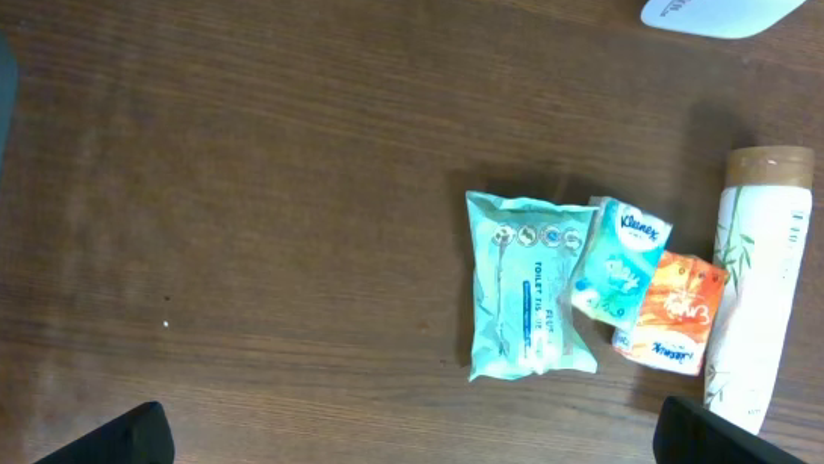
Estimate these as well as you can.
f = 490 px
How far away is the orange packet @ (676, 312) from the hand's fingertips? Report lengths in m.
0.29
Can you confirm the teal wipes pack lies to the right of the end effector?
Yes.
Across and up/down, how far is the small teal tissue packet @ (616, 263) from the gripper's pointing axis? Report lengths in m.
right 0.13; down 0.07
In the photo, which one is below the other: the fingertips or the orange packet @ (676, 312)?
The fingertips.
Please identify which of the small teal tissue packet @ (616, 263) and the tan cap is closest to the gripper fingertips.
small teal tissue packet
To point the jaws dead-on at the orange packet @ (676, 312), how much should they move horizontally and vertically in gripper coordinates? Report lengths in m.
right 0.17; down 0.11
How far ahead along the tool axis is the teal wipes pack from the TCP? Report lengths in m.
0.19
